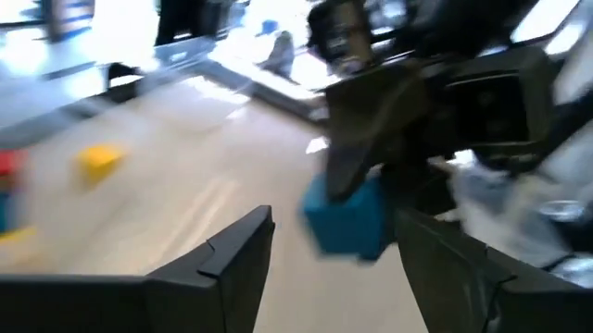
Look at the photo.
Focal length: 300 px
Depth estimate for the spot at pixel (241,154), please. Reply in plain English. 477mm, roughly.
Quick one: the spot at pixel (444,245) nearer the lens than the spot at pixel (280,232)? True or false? true
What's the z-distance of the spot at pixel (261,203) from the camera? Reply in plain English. I'd estimate 407mm.
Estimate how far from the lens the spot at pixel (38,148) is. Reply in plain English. It's 336mm away.
